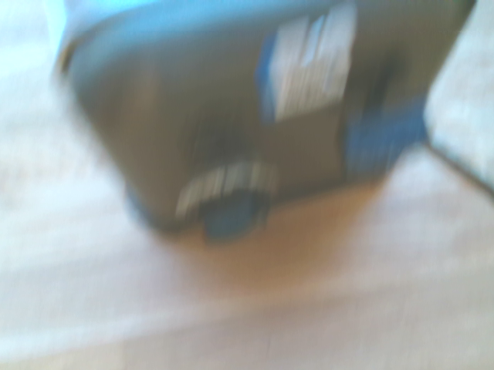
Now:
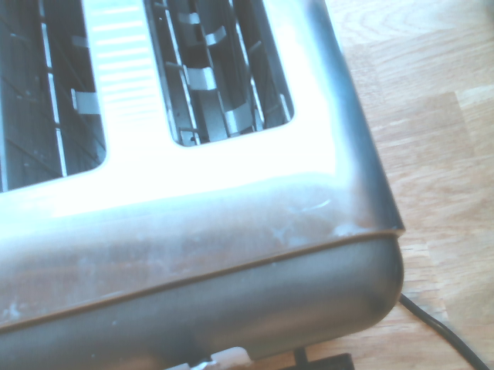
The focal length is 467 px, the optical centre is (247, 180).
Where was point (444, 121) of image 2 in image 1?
out of view
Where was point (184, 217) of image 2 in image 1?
out of view
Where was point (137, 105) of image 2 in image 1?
out of view
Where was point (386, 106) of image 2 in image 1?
out of view
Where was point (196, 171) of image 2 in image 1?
out of view
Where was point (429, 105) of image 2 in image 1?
out of view
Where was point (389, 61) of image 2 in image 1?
out of view
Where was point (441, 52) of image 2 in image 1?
out of view
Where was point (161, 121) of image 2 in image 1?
out of view
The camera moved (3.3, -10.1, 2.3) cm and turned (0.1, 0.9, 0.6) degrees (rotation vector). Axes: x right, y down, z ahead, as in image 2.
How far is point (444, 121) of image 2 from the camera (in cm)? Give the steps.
In image 1: out of view, so can't triangulate
Depth ≈ 33.4 cm
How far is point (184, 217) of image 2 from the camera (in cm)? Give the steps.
In image 1: out of view, so can't triangulate
Depth ≈ 13.1 cm
